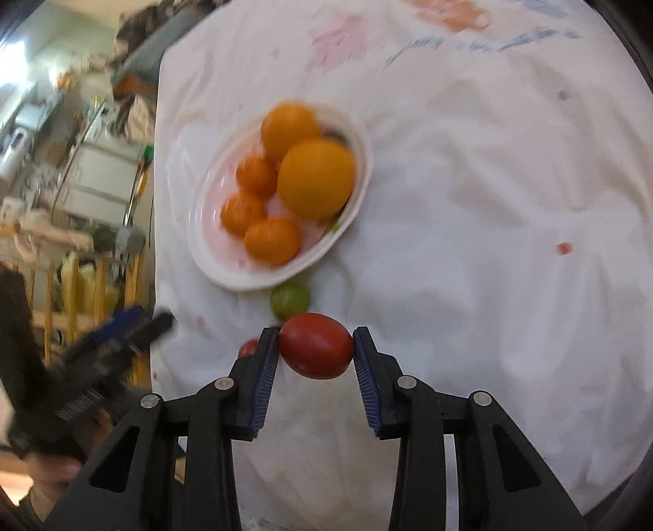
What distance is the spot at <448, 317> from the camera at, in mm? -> 139 millimetres
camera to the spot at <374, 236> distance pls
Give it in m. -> 0.182 metres
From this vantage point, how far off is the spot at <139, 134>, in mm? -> 614 millimetres
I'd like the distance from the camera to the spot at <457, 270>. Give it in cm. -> 14.3 centimetres
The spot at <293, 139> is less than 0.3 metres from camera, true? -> Yes
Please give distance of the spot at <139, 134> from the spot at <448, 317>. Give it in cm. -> 97.3 centimetres
